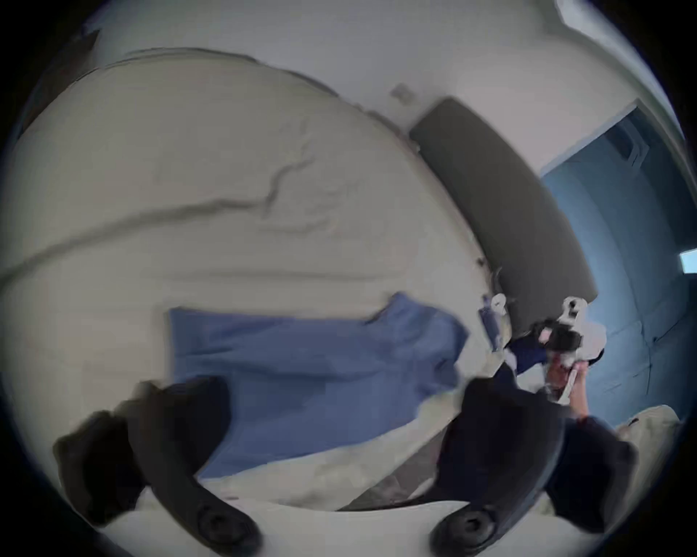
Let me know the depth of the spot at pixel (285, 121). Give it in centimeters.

40.5

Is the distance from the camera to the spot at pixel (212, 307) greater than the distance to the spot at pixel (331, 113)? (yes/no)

no

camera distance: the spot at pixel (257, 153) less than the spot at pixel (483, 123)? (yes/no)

yes

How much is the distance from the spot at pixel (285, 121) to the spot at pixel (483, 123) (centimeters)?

115.0

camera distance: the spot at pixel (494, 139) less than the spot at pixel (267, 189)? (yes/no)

no

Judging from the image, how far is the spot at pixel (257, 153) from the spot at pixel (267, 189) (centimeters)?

9.8

